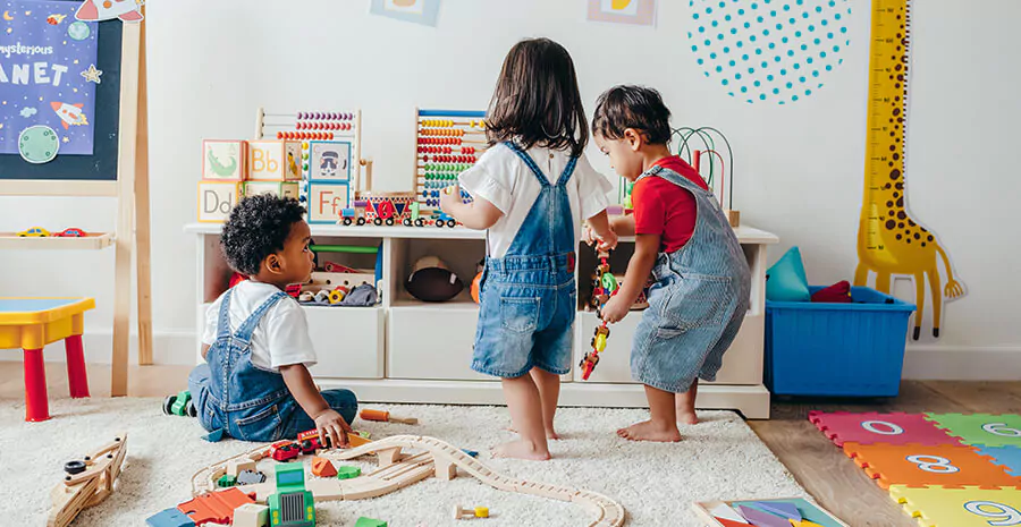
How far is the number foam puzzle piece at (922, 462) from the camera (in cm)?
193.7
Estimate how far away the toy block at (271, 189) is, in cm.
252.5
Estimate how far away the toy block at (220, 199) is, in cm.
247.5
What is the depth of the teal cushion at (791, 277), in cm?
257.2
